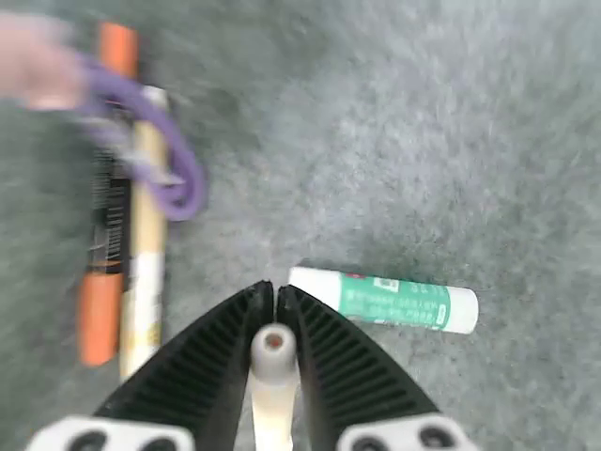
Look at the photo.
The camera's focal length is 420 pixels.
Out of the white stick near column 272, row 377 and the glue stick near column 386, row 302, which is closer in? the white stick
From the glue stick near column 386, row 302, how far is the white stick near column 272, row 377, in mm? around 80 mm
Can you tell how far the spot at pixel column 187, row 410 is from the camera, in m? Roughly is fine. around 0.08 m
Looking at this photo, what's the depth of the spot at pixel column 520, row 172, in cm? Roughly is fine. around 20 cm
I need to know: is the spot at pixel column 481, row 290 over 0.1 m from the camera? yep
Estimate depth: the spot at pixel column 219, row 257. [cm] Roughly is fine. around 19 cm
